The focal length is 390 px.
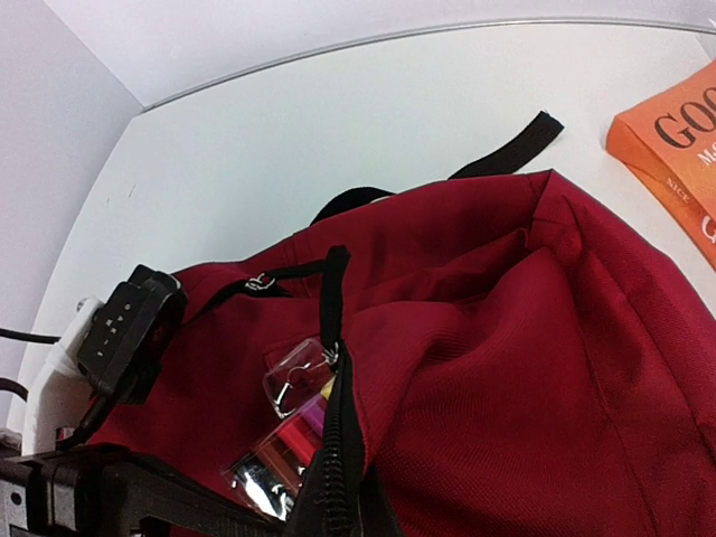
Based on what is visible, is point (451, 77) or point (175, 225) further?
point (175, 225)

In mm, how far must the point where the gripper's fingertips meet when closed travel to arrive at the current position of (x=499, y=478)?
82

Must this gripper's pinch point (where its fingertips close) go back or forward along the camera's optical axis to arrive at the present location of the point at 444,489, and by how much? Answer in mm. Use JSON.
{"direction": "forward", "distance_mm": 43}

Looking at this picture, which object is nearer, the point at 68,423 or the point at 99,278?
the point at 68,423

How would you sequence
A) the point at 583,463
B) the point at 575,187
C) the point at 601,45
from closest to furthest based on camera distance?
the point at 583,463 → the point at 575,187 → the point at 601,45

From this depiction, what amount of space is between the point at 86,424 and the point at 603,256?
9.96 inches

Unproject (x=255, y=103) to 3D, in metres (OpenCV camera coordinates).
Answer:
(-0.118, -0.207, 0.442)

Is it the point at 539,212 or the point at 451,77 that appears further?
the point at 451,77

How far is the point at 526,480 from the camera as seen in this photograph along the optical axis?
13.5 cm

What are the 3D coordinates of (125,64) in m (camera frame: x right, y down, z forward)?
(-0.407, -0.372, 0.552)

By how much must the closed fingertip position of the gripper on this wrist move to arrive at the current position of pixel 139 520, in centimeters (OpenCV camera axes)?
(-7.4, 3.5, 0.5)

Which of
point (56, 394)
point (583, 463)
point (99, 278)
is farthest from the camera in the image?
point (99, 278)

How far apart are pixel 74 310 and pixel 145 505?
0.424 m

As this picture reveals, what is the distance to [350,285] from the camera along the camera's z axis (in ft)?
0.806

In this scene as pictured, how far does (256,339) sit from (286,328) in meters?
0.020

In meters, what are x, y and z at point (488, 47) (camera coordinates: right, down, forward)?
(0.144, -0.232, 0.340)

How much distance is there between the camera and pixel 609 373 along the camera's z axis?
0.523 ft

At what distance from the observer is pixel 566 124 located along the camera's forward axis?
26.6 cm

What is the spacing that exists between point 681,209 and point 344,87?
342 mm

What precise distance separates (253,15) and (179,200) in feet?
0.934

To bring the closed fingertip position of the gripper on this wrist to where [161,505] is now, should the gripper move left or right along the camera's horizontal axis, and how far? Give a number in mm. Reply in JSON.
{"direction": "left", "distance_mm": 67}

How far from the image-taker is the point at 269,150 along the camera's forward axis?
1.265ft

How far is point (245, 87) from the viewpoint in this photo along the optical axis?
47.5 centimetres

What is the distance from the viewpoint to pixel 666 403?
0.432ft

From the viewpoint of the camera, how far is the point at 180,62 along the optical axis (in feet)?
1.780

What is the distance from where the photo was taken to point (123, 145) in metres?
0.565

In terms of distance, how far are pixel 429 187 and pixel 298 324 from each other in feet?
0.377
